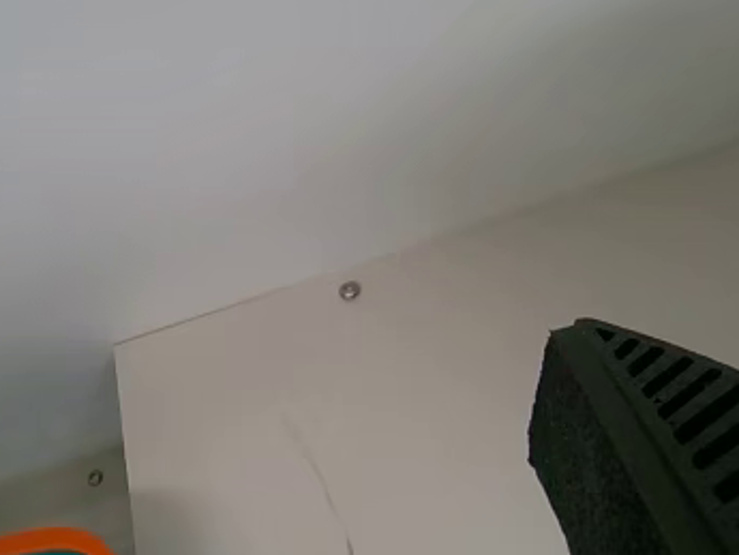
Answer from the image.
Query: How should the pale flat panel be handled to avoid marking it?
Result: Gently, without scraping its surface.
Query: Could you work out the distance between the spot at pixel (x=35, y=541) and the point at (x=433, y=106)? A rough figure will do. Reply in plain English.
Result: They're about 34 cm apart.
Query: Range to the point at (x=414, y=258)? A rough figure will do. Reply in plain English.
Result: Roughly 57 cm.
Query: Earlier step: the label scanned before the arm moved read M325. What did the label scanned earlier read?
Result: The label scanned earlier read M325.
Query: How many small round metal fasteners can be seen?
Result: Two.
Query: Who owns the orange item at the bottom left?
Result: Can't tell from the photo.
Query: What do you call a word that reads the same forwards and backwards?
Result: A palindrome.
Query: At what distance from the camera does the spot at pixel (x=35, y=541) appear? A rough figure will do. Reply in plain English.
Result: 46 cm.
